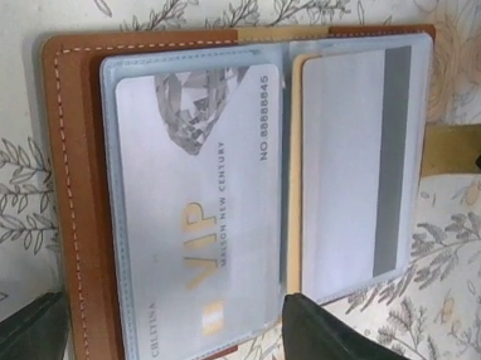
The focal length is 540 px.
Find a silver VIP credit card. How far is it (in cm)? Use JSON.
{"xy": [195, 141], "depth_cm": 15.1}
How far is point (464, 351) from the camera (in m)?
0.310
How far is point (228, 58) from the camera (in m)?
0.151
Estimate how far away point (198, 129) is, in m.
0.151
